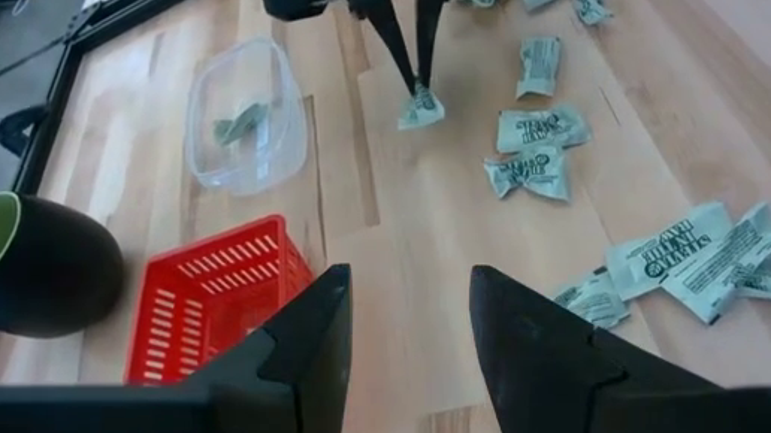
1. distance from camera to the dark green cup near column 20, row 263? Answer in a sentence.
From the lens, the dark green cup near column 20, row 263 is about 12.9 inches away.
2. Ignoring left-right and up-down, how far ahead of the fingers along the gripper's pointing direction is the red basket near column 208, row 300? Answer in a sentence.
The remaining forward travel before the fingers are even with the red basket near column 208, row 300 is 8.3 inches.
3. Please state the horizontal and vertical adjustment that aligns the gripper's axis with the red basket near column 208, row 300. Answer in a sentence.
Getting the TCP in line with the red basket near column 208, row 300 takes 5.1 inches to the left and 5.3 inches down.
4. To get my fingers lined up with the dark green cup near column 20, row 263, which way and how far do I move sideways? Answer in a sentence.
The off-center distance of the dark green cup near column 20, row 263 from the gripper centerline is 9.8 inches to the left.
